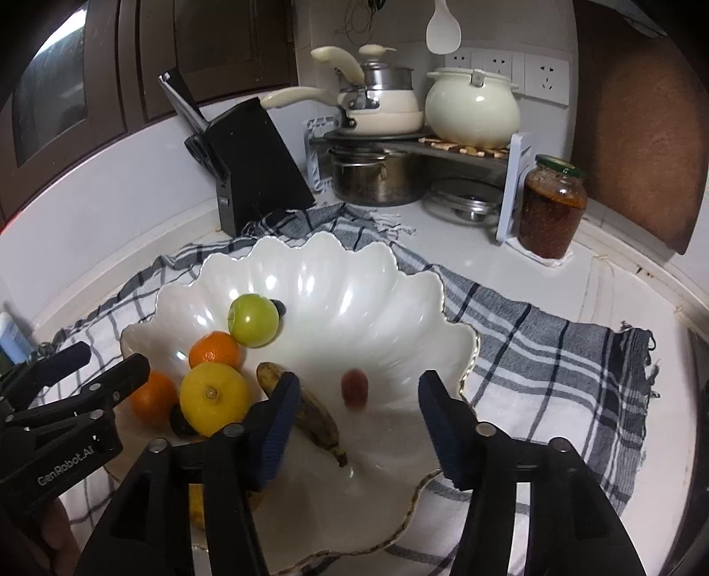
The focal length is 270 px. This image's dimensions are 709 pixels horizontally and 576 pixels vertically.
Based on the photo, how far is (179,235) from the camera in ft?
1.389

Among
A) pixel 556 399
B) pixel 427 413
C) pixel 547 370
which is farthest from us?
pixel 547 370

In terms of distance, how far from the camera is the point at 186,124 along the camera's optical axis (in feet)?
1.099

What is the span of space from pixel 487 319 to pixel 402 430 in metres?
0.141

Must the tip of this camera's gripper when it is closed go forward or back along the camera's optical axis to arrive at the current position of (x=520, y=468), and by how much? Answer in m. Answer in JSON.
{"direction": "back", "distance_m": 0.068}

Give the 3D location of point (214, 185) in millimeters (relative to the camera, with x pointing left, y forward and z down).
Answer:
(280, 443, -232)

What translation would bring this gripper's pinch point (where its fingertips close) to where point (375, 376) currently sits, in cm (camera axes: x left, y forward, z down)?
(-1.2, 8.5, 2.1)

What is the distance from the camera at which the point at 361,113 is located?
381mm

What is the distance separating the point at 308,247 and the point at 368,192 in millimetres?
254

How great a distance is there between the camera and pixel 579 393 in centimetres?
17.9

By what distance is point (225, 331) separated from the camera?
256 millimetres

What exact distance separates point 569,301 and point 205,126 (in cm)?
55.1

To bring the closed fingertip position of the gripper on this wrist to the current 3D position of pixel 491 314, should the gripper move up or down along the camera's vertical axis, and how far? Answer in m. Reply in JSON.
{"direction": "up", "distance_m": 0.027}

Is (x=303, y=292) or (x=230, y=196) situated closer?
(x=303, y=292)

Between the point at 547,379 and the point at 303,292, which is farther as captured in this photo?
the point at 303,292

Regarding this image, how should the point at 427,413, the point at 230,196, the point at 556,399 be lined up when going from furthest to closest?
the point at 230,196 > the point at 556,399 > the point at 427,413

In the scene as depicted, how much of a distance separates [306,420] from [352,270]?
0.472 ft

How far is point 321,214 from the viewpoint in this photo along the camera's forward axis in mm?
395

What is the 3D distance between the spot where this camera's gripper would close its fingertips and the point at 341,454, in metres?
0.062

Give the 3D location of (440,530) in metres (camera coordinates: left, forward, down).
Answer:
(-0.053, 0.126, 0.145)

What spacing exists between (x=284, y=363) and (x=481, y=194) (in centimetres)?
40.2

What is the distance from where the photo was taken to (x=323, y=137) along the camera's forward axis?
0.459m

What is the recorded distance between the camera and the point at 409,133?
0.407 m

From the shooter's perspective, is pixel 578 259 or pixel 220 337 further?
pixel 578 259

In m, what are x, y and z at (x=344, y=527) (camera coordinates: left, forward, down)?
(0.007, 0.107, 0.115)

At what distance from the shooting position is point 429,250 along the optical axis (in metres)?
0.368

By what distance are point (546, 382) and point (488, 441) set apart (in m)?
0.183
